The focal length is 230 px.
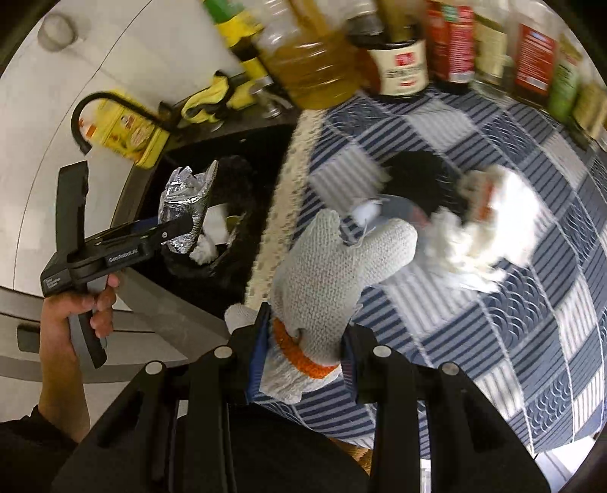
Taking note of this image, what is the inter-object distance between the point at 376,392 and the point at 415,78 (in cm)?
32.0

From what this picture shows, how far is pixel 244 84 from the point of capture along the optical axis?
366 mm

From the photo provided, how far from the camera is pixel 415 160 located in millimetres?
186

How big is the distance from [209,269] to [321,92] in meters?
0.34

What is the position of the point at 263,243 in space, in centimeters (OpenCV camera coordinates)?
(-4.5, -1.0, 28.1)

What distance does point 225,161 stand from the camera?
44.0cm

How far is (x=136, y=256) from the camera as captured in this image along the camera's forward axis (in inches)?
6.33

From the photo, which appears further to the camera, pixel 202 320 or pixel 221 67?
pixel 221 67

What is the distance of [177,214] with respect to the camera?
8.56 inches

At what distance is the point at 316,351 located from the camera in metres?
0.10

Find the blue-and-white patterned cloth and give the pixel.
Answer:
[531,322]

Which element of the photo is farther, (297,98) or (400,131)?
(297,98)

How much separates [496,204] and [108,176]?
739 mm

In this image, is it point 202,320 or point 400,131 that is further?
point 202,320

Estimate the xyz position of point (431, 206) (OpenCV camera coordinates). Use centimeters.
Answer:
(11.7, -4.0, 18.2)

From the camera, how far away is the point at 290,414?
214mm

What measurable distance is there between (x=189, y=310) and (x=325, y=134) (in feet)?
1.05

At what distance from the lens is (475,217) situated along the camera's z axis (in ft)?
0.52
